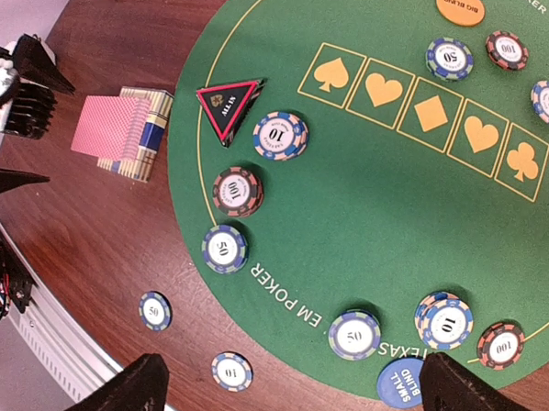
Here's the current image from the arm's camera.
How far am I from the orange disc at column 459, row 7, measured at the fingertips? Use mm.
around 323 mm
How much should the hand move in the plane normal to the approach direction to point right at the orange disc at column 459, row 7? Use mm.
right: 160 mm / up: 176 mm
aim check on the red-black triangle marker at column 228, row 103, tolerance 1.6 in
no
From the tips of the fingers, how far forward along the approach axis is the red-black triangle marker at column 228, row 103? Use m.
around 0.213 m
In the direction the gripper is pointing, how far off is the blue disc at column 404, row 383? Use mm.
around 79 mm
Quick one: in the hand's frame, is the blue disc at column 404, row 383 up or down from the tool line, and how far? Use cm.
down: 12.7 cm
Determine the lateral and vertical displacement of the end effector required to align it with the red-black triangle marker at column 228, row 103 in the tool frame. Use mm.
left: 56 mm / up: 70 mm
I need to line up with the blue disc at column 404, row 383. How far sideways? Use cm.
right: 9.2 cm
